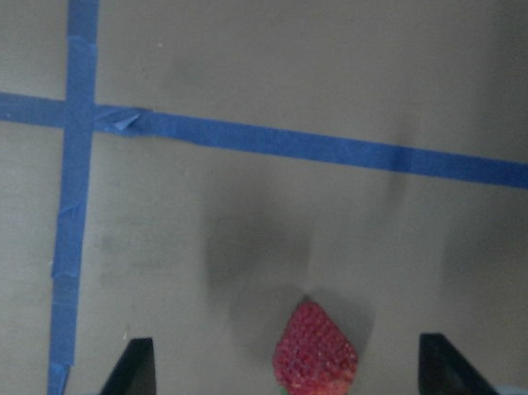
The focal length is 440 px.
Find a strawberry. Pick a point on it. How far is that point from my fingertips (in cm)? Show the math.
Where the fingertips would meet: at (283, 345), depth: about 16.0 cm
Strawberry: at (315, 360), depth: about 15.5 cm
Forward = object depth - fingertip depth = 15.5 - 16.0 = -0.5 cm
Right of the fingertips: about 1.1 cm
Down from the fingertips: about 0.3 cm
Total distance = sqrt(forward^2 + right^2 + down^2) = sqrt((-0.5)^2 + 1.1^2 + 0.3^2) = 1.2 cm
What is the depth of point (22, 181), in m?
0.16
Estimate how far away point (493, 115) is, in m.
0.17
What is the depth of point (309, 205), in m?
0.17
